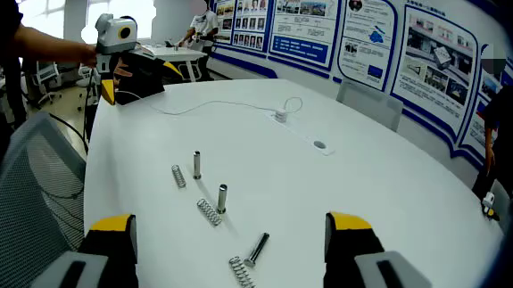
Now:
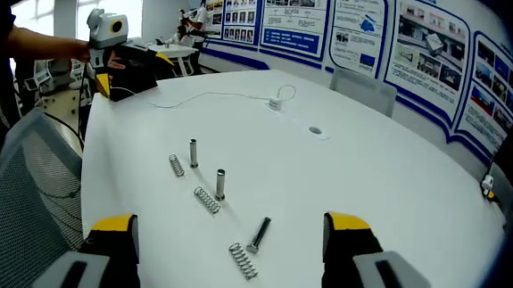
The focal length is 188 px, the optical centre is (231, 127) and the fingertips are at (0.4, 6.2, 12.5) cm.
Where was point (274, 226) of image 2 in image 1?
[272, 241]
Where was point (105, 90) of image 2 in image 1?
[110, 97]
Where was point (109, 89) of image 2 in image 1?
[114, 95]
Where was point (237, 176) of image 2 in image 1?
[238, 187]
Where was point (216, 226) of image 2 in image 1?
[216, 239]
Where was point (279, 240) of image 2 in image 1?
[277, 254]
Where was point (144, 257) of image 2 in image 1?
[143, 259]
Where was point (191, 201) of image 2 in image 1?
[193, 212]
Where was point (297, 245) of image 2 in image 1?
[294, 260]
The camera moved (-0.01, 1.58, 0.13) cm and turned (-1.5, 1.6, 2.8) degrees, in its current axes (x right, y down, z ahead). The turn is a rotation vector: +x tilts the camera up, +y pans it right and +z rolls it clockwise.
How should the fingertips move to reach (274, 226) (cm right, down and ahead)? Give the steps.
In image 1: (272, 241)
Lens distortion: too large to triangulate
Depth ≈ 24.4 cm
Right of the camera ≈ 6.2 cm
Down from the camera ≈ 14.5 cm
Offset = (right, down, depth) - fingertips = (6.2, 14.5, 24.4) - (0.4, 6.2, 12.5) = (5.8, 8.3, 11.9) cm
Is that point where the fingertips would close? no
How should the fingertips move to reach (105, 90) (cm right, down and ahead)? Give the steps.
In image 1: (110, 97)
Lens distortion: too large to triangulate
Depth ≈ 23.4 cm
Right of the camera ≈ -19.0 cm
Down from the camera ≈ -5.6 cm
Offset = (right, down, depth) - fingertips = (-19.0, -5.6, 23.4) - (0.4, 6.2, 12.5) = (-19.4, -11.8, 10.9) cm
Is that point where the fingertips would close? no
